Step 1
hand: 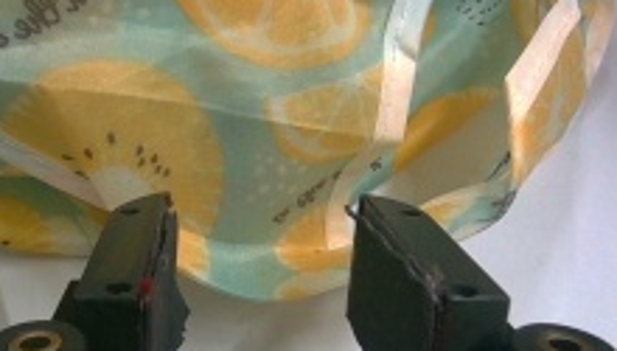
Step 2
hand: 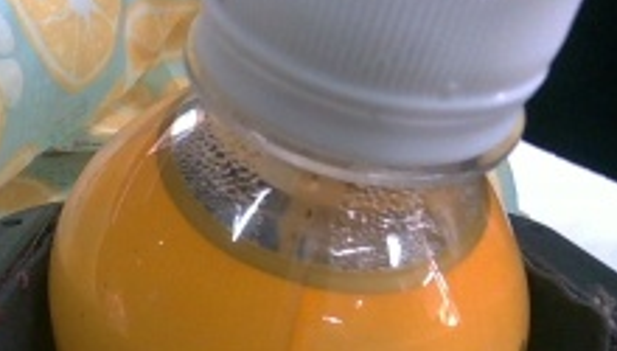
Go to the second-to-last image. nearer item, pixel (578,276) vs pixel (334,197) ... pixel (334,197)
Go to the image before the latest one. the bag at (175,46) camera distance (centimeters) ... 10.2
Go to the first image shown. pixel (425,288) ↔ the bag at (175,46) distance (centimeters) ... 5.9
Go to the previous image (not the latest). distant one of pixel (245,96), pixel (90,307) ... pixel (245,96)
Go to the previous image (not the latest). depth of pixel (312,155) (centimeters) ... 11.4
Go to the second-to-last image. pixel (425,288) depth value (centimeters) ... 7.0
